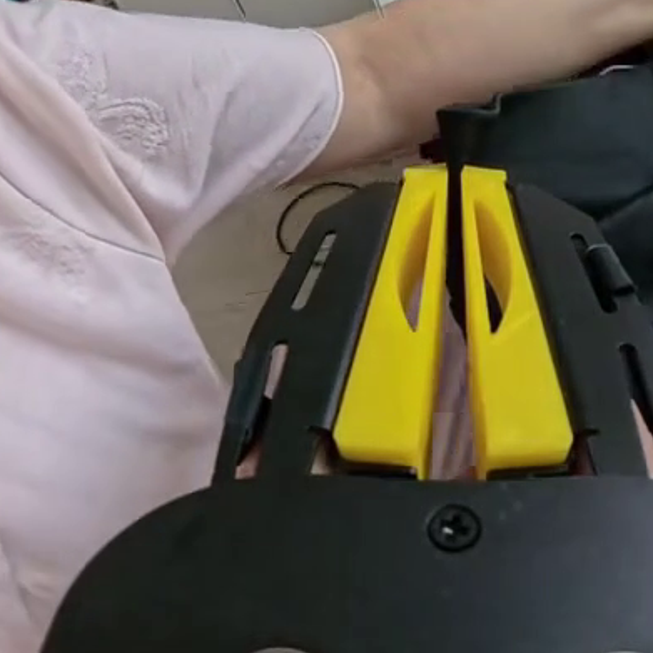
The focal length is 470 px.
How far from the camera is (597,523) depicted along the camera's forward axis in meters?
0.049

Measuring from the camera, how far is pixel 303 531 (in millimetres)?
58

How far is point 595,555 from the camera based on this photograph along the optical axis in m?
0.047

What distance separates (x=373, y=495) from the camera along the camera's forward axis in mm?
59

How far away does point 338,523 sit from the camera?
5.7 cm

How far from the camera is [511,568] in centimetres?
4.9

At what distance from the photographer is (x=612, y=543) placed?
0.047 meters
